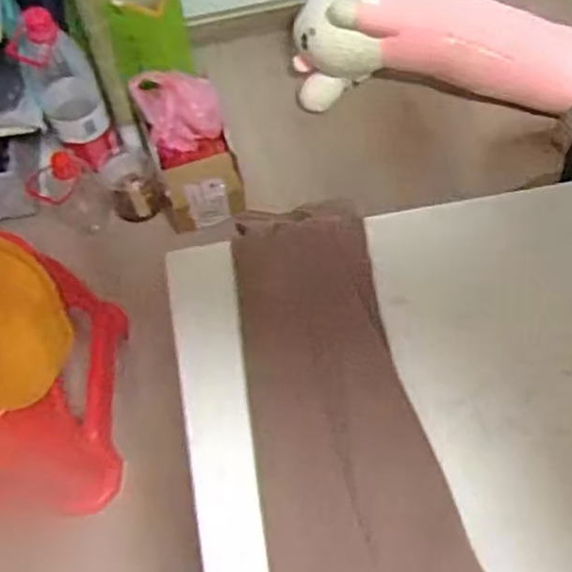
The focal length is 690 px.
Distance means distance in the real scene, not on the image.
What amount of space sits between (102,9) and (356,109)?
0.48 metres

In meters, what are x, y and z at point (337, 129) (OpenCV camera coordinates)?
(0.099, -0.295, 1.320)

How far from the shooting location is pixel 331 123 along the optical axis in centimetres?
131.8

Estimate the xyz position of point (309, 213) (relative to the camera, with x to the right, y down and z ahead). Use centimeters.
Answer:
(2.2, -6.7, 64.4)

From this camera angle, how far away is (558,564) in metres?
0.47

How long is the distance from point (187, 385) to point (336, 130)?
87.2cm

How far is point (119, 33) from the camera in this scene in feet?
3.52

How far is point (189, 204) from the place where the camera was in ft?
3.62

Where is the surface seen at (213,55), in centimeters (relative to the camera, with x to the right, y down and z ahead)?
(-13.4, -43.2, 133.2)

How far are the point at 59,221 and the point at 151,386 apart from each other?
297 millimetres

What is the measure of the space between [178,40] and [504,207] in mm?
670

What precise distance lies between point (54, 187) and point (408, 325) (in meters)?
0.72

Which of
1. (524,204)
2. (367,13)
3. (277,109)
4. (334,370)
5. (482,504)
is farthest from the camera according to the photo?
(277,109)

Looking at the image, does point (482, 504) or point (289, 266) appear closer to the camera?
point (482, 504)

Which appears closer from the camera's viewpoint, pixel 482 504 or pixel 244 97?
pixel 482 504

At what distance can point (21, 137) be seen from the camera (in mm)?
1057

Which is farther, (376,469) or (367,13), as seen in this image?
(367,13)

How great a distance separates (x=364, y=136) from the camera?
1.32 meters

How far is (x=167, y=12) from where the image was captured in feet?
3.54

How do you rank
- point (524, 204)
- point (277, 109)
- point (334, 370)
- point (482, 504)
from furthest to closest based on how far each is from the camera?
point (277, 109)
point (524, 204)
point (334, 370)
point (482, 504)

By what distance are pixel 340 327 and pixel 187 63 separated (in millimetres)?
698

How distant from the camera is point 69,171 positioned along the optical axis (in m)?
1.10

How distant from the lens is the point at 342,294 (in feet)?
1.90
